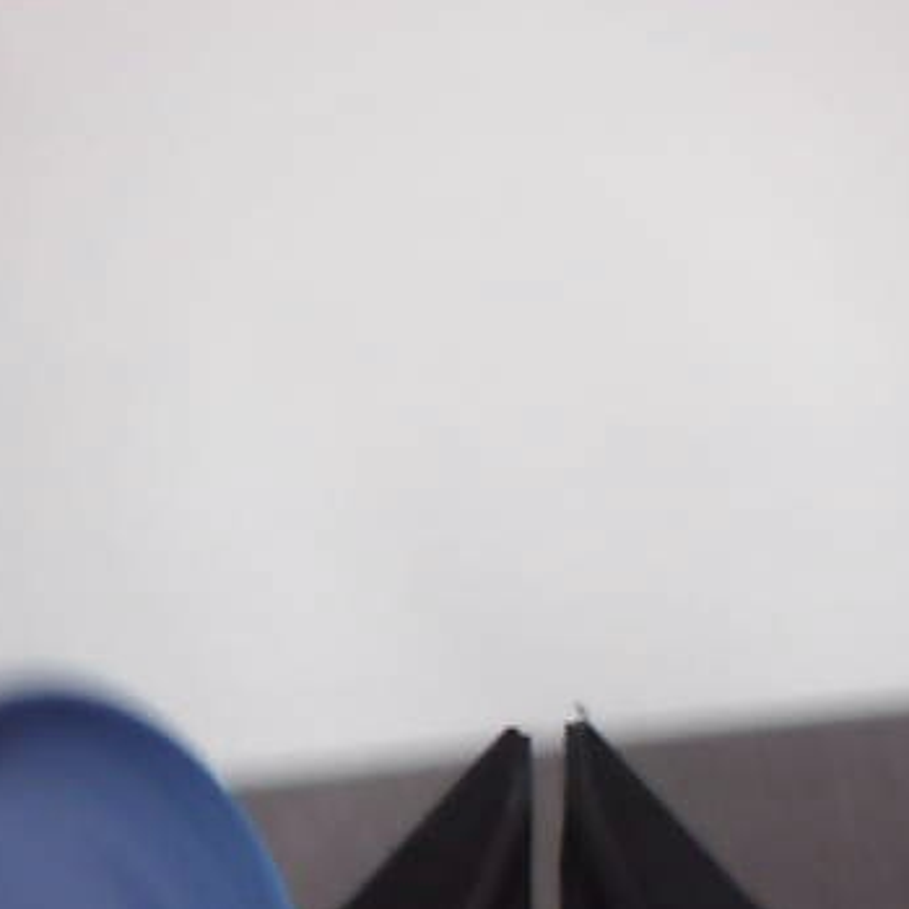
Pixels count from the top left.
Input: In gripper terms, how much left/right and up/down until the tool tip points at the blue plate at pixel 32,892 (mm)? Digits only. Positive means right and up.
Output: [-150, -164]
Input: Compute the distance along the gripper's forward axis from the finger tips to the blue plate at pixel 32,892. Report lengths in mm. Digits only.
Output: 175
